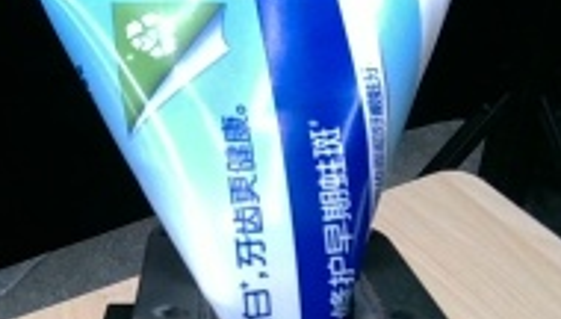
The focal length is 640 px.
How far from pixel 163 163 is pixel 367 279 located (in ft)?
0.100

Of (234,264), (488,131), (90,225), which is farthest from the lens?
(488,131)

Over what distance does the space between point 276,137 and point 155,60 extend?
18 mm

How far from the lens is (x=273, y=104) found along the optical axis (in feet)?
0.266

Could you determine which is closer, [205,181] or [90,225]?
[205,181]

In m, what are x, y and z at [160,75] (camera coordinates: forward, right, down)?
(0.081, -0.015, -0.011)

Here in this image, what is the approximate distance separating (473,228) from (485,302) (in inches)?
2.90

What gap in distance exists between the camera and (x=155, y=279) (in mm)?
83

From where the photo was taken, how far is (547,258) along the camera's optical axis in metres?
0.460

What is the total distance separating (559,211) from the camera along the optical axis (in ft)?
4.763

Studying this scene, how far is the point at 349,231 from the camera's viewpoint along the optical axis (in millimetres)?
84

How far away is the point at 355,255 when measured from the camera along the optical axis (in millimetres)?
84

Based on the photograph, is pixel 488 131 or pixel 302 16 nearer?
pixel 302 16

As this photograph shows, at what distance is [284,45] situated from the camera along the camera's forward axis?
8.2 centimetres

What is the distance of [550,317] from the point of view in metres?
0.414

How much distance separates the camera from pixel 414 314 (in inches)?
3.01

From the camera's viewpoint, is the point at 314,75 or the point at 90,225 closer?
the point at 314,75

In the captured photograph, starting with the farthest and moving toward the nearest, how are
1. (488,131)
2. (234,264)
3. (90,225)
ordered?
(488,131) > (90,225) > (234,264)

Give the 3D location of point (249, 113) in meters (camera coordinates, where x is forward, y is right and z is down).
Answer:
(0.081, -0.004, -0.006)

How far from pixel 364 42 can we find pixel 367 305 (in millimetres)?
33

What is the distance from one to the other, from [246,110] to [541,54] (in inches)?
53.97

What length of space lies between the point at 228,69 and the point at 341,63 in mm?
14

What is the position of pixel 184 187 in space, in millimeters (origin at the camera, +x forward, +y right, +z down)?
(81, -12, 4)
